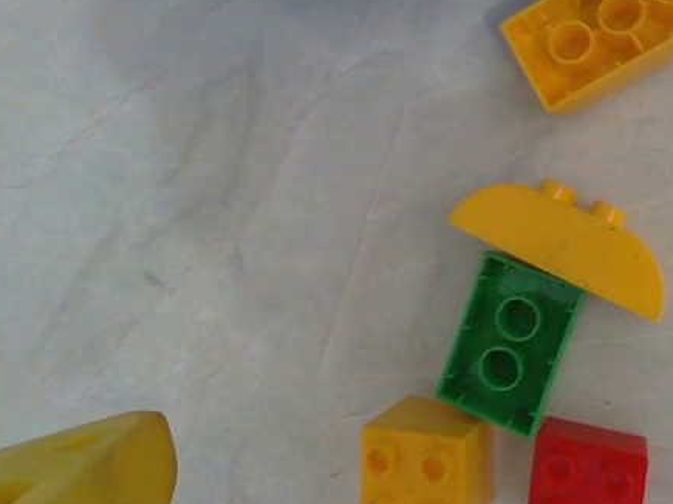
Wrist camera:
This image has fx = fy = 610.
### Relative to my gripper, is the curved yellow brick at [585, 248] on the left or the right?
Right

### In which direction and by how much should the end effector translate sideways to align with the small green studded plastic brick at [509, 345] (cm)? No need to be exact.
3 cm to the right

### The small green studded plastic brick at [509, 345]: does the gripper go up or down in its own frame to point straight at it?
Down

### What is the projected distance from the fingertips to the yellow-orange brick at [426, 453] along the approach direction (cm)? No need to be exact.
5 cm

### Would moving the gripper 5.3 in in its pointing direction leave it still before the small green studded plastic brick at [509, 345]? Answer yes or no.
No

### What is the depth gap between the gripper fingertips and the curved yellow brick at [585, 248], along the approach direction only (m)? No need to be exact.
0.08 m

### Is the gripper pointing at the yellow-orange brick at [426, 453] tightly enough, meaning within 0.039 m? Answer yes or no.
No

